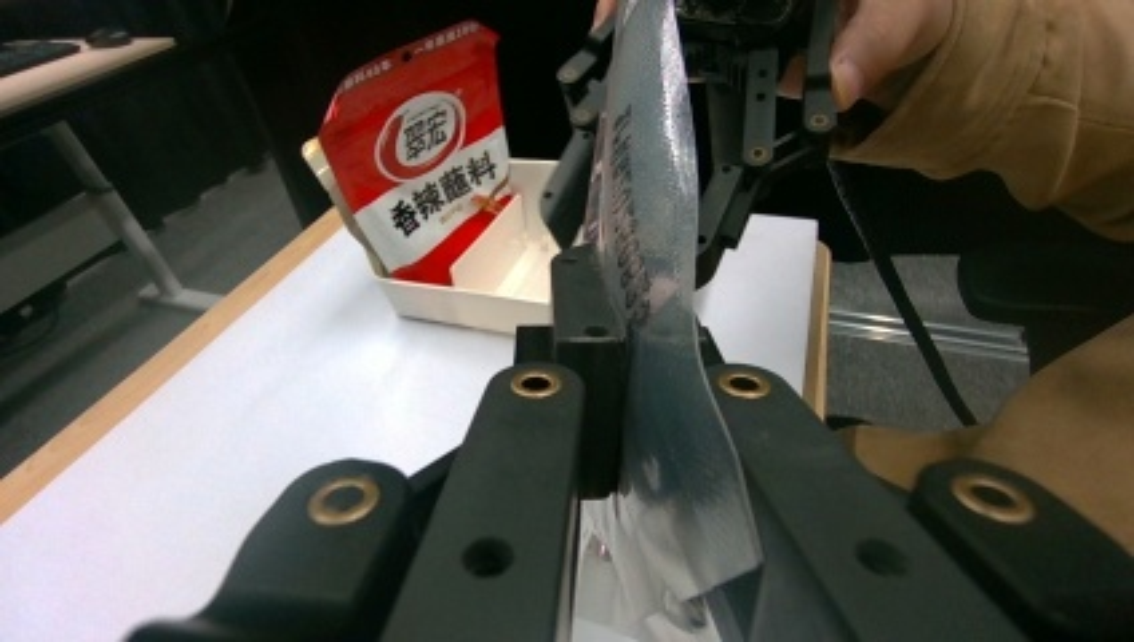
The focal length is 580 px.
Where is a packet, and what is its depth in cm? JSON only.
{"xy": [410, 135], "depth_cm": 44.2}
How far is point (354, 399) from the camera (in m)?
0.45
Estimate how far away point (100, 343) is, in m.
1.71
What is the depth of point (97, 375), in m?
1.60
